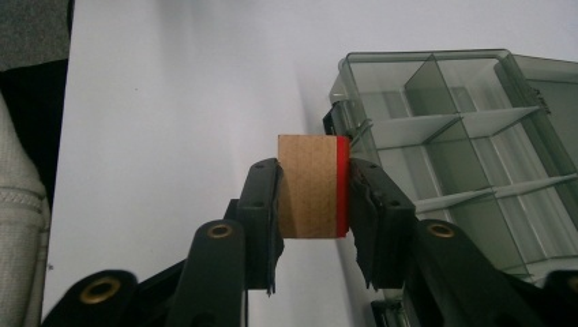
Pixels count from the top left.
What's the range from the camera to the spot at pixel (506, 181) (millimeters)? Roughly 219 mm.
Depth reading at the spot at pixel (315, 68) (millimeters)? I'd say 228 mm.
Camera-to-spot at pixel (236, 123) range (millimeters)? Depth: 199 mm.
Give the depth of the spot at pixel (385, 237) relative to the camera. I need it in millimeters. Its depth is about 69 mm.
